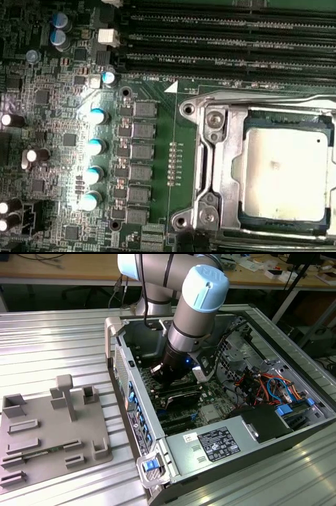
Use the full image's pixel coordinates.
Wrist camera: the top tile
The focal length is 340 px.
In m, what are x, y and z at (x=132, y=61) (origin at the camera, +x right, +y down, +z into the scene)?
(-0.018, -0.032, 0.166)

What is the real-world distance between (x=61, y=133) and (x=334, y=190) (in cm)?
13.4

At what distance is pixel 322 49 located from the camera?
0.167 meters

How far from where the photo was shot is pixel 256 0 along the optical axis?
169 millimetres

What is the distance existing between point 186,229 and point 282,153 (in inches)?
2.28

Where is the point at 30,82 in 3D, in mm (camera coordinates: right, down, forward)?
(-71, -23, 170)

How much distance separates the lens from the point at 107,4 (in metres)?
0.159

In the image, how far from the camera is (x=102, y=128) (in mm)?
168

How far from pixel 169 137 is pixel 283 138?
0.054m

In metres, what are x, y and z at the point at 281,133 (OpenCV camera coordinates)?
(0.053, 0.004, 0.159)

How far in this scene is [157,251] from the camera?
16.6 cm

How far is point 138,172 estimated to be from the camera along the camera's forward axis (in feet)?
0.530

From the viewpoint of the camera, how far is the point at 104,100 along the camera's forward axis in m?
0.169

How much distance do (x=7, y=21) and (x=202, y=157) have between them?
0.404 feet

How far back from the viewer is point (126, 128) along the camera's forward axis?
0.167 meters

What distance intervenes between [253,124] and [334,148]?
0.039 metres

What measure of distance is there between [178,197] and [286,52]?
89 millimetres

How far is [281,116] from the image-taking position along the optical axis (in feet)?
0.546
